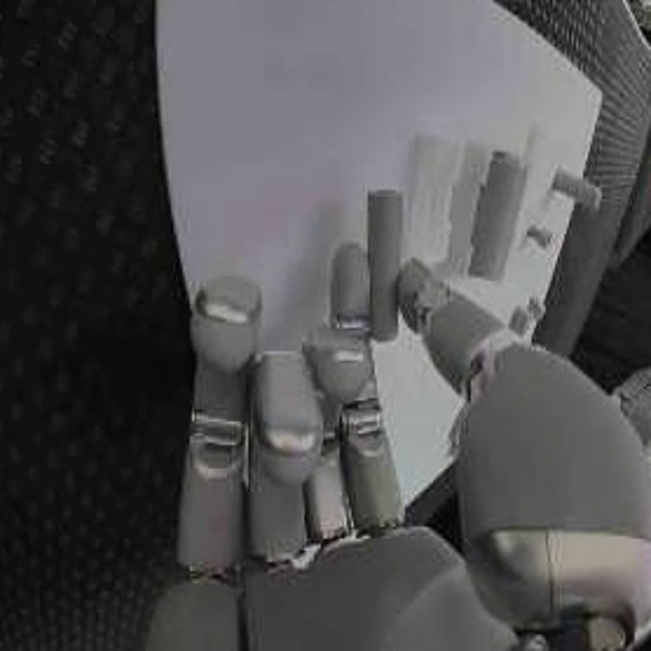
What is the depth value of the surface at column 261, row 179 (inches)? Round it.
5 inches.
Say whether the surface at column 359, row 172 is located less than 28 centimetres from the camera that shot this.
Yes.
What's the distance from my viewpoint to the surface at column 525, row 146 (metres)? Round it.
0.18 metres.
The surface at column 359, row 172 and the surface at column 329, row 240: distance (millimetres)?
28 millimetres.
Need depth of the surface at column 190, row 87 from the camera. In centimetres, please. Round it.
9 centimetres.
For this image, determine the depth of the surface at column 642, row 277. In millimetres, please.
1531 millimetres.
